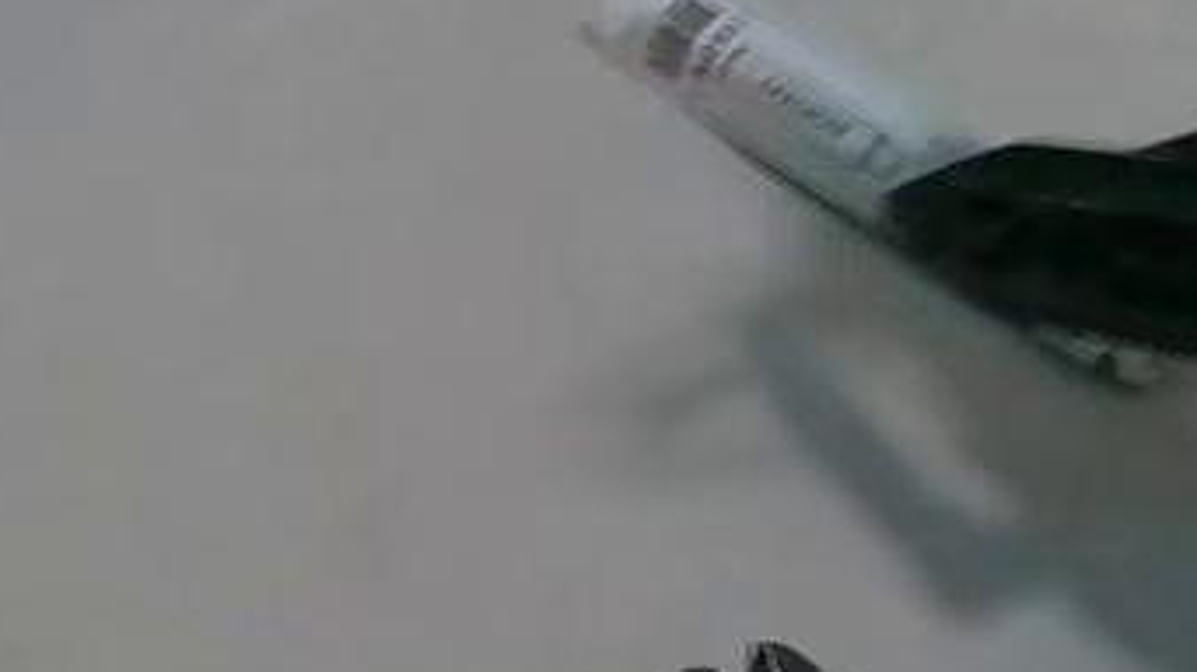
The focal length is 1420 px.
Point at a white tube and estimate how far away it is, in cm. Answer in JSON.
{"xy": [810, 113], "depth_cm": 28.0}
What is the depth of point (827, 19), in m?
0.308
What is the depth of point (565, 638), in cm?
21.2
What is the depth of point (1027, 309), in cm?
25.4
